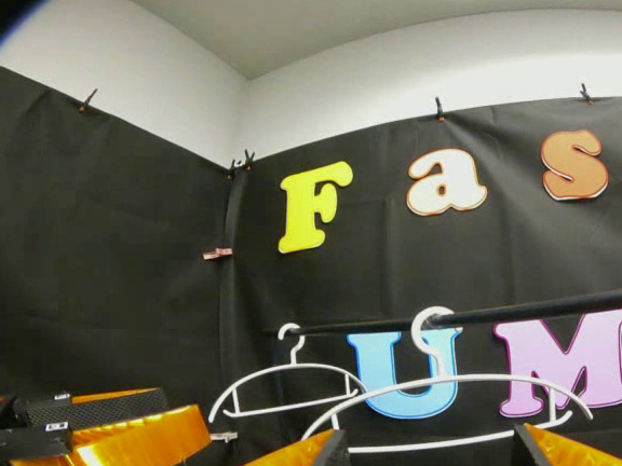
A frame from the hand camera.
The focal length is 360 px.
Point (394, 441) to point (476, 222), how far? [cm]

70.5 centimetres

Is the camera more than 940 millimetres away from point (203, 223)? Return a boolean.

true

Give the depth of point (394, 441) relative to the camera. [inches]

28.7 inches

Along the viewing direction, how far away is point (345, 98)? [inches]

65.0 inches

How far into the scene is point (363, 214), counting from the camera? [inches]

39.5 inches

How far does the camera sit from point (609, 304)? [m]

0.189 metres

